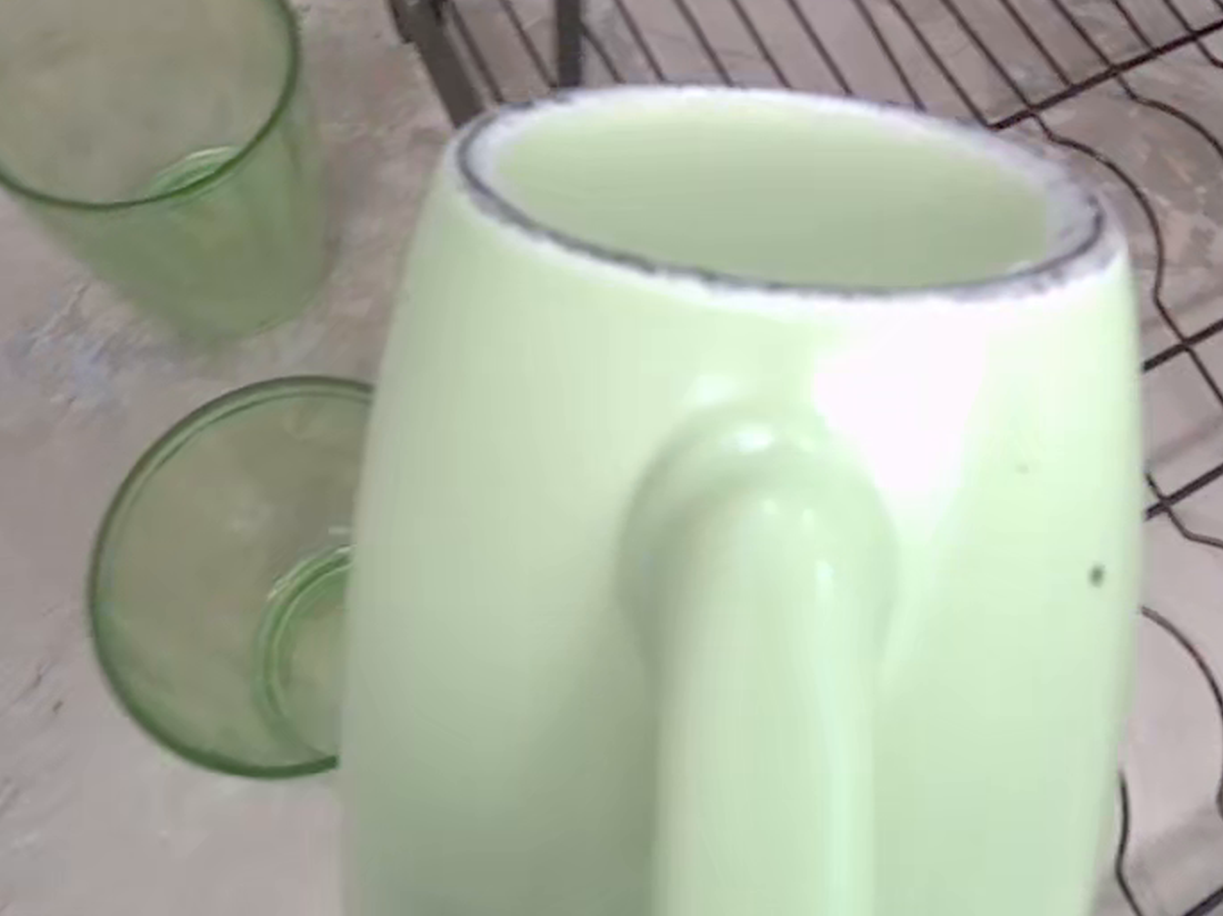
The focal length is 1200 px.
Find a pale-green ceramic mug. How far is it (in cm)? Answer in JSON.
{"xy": [748, 447], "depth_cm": 7.6}
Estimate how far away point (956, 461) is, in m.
0.083
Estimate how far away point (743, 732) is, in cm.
6.9
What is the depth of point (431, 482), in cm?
8.7
